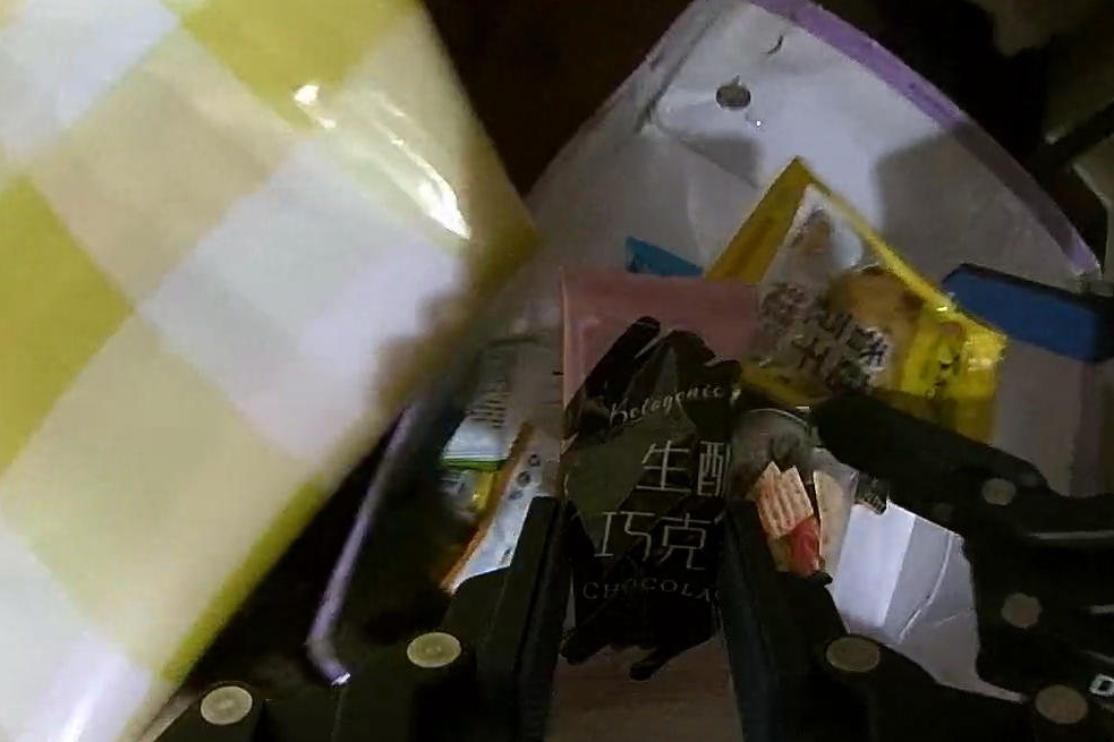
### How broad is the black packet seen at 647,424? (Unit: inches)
approx. 1.1 inches

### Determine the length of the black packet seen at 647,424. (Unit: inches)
approx. 2.3 inches

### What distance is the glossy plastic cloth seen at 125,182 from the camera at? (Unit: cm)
approx. 12.9 centimetres

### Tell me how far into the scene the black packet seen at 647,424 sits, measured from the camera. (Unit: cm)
approx. 11.9 centimetres

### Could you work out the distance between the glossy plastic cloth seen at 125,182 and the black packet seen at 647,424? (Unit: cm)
approx. 13.3 centimetres

